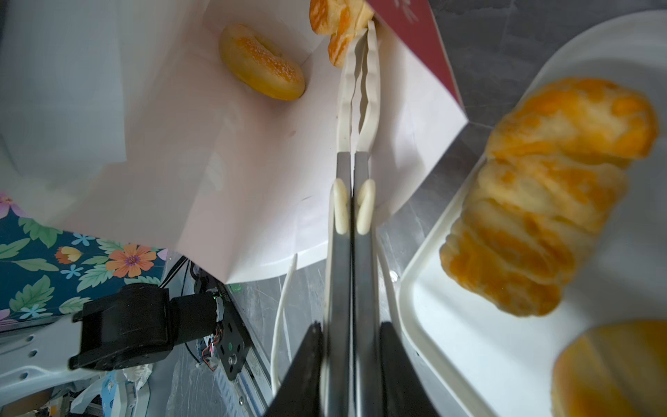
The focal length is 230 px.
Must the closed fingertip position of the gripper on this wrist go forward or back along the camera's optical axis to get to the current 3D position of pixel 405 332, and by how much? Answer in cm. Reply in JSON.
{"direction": "forward", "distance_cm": 8.9}

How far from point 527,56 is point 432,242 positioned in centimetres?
13.4

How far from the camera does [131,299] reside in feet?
0.964

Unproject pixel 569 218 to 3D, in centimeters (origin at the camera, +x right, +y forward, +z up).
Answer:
(9.8, 10.4, -0.7)

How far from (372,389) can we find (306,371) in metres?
0.019

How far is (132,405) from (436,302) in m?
0.806

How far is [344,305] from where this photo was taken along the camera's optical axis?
8.1 centimetres

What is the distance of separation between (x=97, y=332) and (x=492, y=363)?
40.0 cm

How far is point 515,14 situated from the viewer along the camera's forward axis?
0.531 ft

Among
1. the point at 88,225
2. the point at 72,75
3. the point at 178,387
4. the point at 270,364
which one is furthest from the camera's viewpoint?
the point at 178,387

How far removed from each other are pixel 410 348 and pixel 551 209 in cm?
14.1

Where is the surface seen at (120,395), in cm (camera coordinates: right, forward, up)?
(-55.1, 56.4, -43.8)

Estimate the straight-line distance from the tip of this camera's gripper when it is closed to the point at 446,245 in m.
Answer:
0.078

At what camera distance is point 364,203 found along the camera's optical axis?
0.092 meters

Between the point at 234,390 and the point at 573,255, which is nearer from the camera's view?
the point at 573,255

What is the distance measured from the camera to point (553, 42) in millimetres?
147

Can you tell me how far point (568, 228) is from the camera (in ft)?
0.345

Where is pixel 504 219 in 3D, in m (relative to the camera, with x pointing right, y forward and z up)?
(0.077, 0.117, -0.009)

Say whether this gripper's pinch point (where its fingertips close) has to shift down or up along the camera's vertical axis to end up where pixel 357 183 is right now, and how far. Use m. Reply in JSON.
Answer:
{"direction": "up", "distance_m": 0.058}

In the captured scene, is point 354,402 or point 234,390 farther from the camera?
point 234,390

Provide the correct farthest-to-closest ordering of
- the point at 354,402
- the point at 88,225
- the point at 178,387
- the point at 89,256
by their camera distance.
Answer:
the point at 89,256, the point at 178,387, the point at 88,225, the point at 354,402

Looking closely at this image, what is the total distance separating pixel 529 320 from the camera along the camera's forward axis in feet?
0.461

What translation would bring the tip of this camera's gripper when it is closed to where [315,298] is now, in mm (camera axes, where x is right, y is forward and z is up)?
(-36, 166, -51)

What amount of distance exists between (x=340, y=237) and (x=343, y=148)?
0.042 metres

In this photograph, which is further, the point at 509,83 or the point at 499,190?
the point at 509,83

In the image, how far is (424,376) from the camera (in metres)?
0.179

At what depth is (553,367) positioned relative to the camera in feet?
0.431
